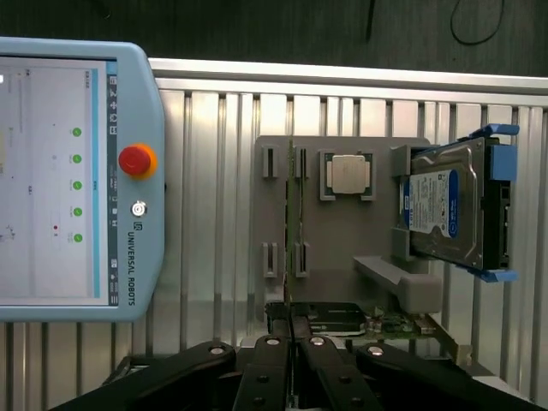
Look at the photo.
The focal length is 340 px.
Compute the depth difference, the spot at (276, 52) minus the spot at (253, 206). Use inches.

33.2 inches

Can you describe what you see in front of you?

I see a grey fixture holding computer parts, including a hard drive and a processor chip, on a ribbed metal table beside a light blue Universal Robots control tablet, with my black gripper at the bottom.

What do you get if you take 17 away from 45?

Twenty-eight

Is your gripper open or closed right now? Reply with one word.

Closed

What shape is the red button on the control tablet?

The red button is round.

